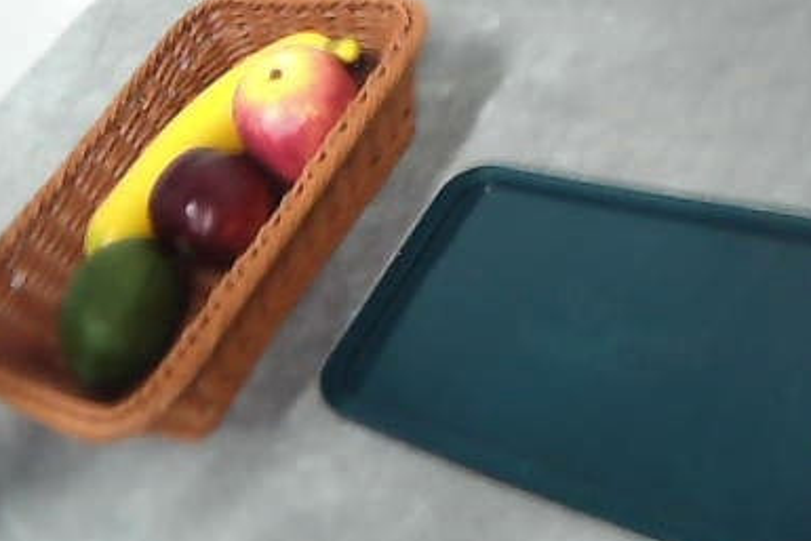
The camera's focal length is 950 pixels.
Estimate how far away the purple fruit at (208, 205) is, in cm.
50.7
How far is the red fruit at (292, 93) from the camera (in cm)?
50.5
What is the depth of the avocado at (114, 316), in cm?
49.8
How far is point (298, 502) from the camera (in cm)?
44.4
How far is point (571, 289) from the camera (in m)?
0.446
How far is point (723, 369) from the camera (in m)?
0.393
